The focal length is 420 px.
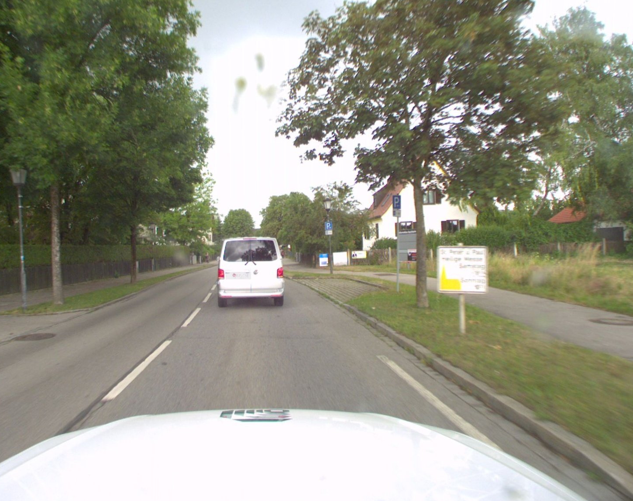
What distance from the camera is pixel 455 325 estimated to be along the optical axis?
7919mm

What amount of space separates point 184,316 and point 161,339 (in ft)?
9.06

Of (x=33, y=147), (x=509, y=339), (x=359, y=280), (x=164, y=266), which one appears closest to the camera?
(x=509, y=339)

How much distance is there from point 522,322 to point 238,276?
629cm

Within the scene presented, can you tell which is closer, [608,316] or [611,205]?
[608,316]

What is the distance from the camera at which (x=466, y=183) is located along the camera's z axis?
28.1 ft

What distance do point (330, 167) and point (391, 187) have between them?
1.70 metres

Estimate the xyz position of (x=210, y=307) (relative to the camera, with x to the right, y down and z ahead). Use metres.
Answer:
(-3.12, 1.60, 11.76)

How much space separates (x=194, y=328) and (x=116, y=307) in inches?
216

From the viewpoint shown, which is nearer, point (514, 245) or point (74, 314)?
point (74, 314)

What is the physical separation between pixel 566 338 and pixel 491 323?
1.30m

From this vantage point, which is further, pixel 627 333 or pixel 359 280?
pixel 359 280

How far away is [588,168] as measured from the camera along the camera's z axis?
1178 inches

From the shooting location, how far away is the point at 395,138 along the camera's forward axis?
7575 mm

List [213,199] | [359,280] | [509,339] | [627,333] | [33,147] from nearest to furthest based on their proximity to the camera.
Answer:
[509,339] → [627,333] → [33,147] → [359,280] → [213,199]

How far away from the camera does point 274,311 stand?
1081 centimetres

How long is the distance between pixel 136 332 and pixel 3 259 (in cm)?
1122

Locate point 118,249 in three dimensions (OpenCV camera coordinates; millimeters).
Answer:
(-13516, -57, 26770)

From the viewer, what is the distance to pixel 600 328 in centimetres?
828

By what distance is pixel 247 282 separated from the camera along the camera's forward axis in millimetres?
10913

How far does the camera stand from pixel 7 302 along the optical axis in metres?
13.5

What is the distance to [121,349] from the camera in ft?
21.6

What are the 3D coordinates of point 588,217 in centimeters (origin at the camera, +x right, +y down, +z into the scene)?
(1845, -231, 3310)
